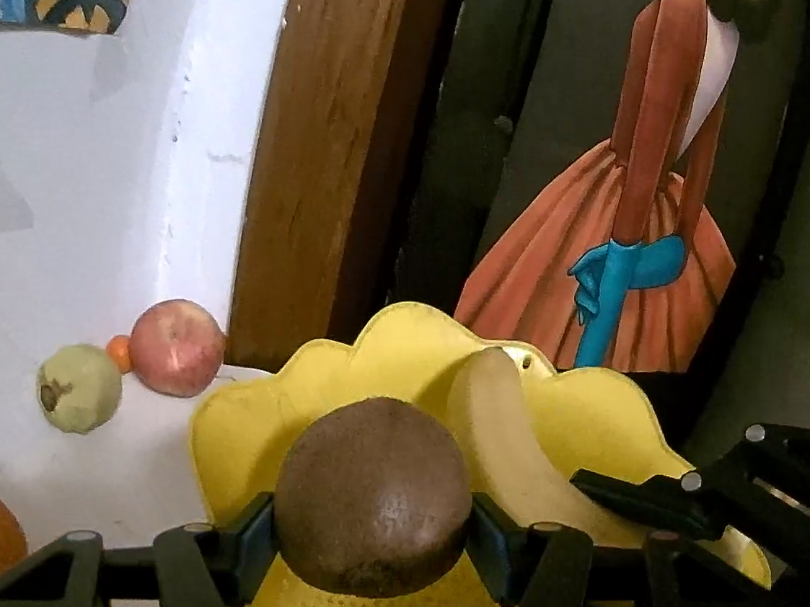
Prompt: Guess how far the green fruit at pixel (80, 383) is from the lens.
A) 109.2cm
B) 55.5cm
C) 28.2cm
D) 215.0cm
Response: C

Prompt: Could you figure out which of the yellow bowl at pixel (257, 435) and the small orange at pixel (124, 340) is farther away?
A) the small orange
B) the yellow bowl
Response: A

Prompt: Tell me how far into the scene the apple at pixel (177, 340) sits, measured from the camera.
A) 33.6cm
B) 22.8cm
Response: A

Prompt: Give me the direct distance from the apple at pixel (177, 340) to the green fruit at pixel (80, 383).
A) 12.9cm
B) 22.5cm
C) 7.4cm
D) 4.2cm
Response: C

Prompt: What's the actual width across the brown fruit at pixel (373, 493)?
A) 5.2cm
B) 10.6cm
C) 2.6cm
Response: A

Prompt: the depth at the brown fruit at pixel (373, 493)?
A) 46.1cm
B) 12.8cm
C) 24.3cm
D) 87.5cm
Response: B

